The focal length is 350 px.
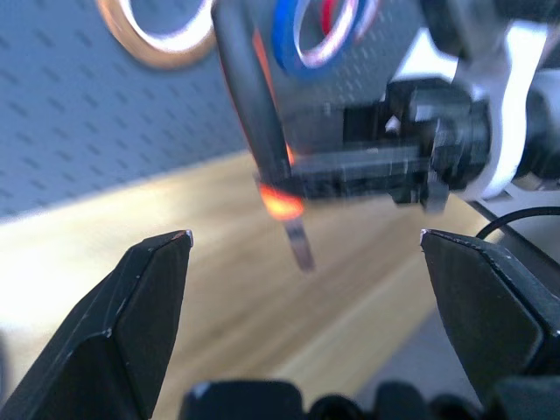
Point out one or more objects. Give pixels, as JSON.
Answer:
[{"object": "pliers", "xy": [262, 115]}]

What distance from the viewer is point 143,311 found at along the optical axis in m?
0.07

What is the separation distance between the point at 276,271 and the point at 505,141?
24.4cm

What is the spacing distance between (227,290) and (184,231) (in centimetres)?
22.3

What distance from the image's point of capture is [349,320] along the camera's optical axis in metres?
0.33

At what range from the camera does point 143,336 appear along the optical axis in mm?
70

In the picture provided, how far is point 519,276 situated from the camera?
0.07m

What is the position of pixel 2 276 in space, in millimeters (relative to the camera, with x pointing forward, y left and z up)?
(274, 224, -53)

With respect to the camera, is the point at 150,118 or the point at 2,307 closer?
the point at 2,307

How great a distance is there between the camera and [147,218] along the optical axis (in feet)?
1.12

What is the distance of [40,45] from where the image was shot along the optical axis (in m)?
0.24

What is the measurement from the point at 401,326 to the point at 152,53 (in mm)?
350

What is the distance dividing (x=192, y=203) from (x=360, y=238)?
197mm

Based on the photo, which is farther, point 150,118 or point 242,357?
point 150,118

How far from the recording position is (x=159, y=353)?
7.8 cm

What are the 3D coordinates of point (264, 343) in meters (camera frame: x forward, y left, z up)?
(0.295, 0.013, -0.114)

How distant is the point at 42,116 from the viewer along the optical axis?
0.924 ft

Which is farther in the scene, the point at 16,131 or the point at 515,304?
the point at 16,131
